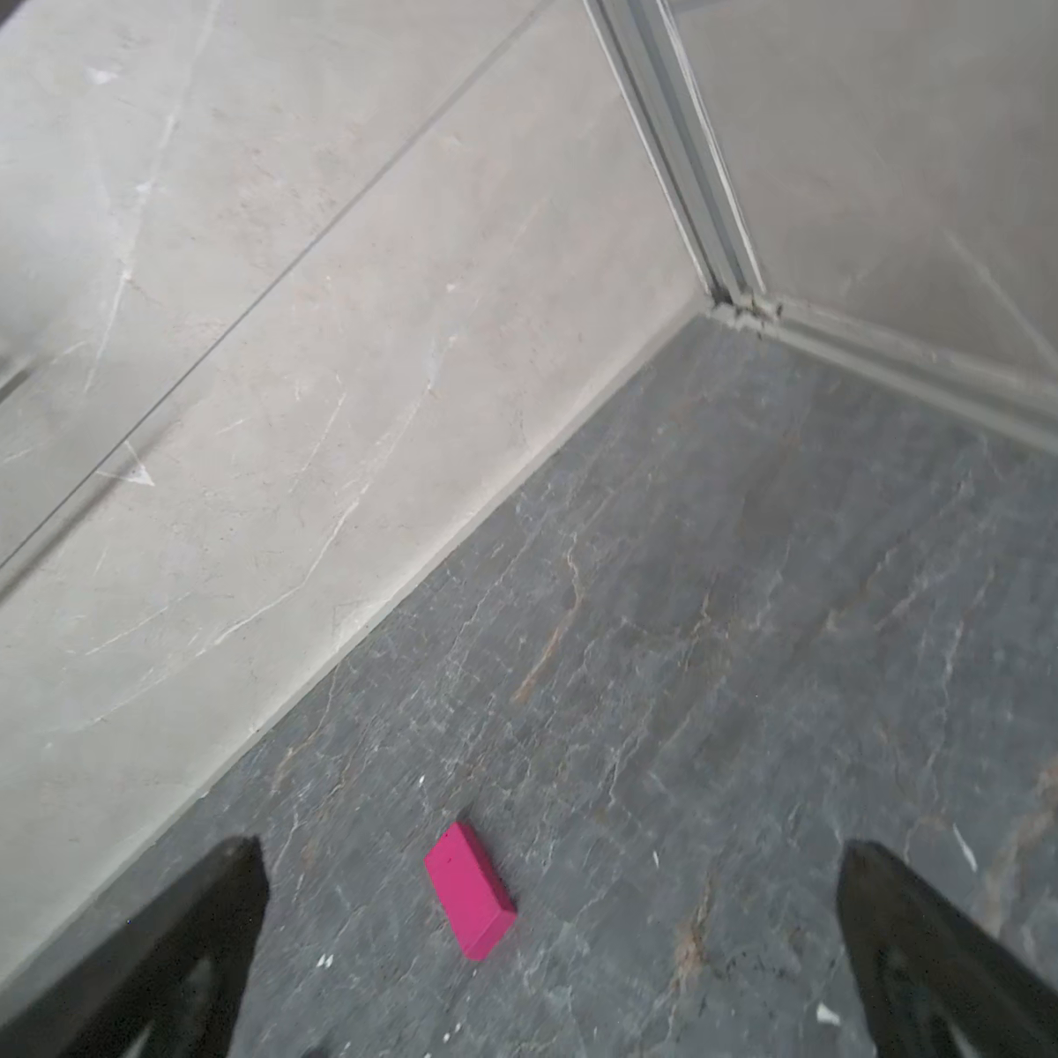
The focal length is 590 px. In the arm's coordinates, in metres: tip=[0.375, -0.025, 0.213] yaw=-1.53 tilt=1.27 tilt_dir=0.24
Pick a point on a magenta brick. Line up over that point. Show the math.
Magenta brick: pixel (471, 889)
Where the gripper would land: (851, 1012)
Error right in the picture ~ -0.174 m
Error up in the picture ~ 0.056 m
Picture right, in the arm's axes = (cos(yaw), sin(yaw)) = (cos(-1.53), sin(-1.53)) = (0.041, -0.999)
Picture up, in the arm's axes = (-sin(yaw), cos(yaw)) = (0.999, 0.041)
Move = error right * picture right + error up * picture up = -0.174 * (0.041, -0.999) + 0.056 * (0.999, 0.041) = (0.049, 0.176) m
Goal = tip + move = (0.375, -0.025) + (0.049, 0.176) = (0.424, 0.151) m
Length of the move = sqrt(0.049**2 + 0.176**2) = 0.183 m
Lined up already (within 0.02 m)? 0.183 >= 0.02, so no
